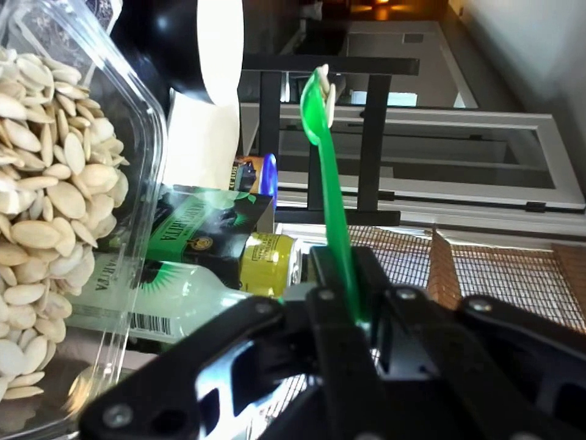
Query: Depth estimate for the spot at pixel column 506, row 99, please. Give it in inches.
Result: About 144.2 inches
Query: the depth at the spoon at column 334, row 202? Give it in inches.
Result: About 6.8 inches
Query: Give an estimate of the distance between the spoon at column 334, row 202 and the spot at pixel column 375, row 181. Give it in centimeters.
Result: About 97.2 centimeters
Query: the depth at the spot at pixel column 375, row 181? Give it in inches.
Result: About 44.2 inches
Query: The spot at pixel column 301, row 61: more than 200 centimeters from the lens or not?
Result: No
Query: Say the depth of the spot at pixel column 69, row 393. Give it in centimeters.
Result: About 21.5 centimeters
